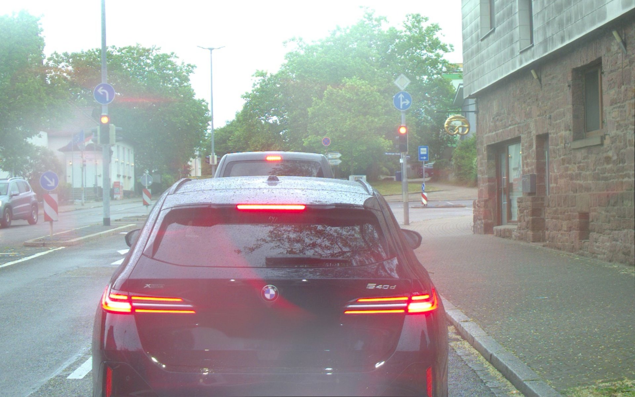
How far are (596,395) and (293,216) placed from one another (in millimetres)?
2857

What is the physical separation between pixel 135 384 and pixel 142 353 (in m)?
0.15

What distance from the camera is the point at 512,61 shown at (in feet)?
74.9

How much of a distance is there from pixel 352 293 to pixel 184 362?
2.79 feet

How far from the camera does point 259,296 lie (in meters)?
5.30

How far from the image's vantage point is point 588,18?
17665 mm

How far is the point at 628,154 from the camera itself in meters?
16.6

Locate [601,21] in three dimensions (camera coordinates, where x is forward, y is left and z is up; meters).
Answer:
(17.03, -4.30, 2.59)

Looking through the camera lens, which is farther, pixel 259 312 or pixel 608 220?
pixel 608 220

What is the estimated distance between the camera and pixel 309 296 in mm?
5279

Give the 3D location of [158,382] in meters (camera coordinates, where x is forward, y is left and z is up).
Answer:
(5.35, 0.74, -0.88)

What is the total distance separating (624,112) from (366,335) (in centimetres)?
1238

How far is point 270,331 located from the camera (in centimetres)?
528

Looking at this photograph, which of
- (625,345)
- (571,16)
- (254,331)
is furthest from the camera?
(571,16)

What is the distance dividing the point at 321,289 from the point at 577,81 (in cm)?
1485

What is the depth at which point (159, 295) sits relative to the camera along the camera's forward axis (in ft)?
17.6

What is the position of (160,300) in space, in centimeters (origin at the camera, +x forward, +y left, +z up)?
(537, 73, -50)

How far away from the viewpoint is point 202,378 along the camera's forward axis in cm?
532

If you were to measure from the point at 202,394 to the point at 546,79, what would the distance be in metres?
16.7

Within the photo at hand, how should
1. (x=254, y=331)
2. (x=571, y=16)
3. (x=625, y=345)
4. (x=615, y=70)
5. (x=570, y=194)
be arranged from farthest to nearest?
(x=570, y=194) > (x=571, y=16) > (x=615, y=70) > (x=625, y=345) > (x=254, y=331)

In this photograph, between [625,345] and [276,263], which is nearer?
[276,263]

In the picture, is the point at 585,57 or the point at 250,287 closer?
the point at 250,287

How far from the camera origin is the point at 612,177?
57.3 feet
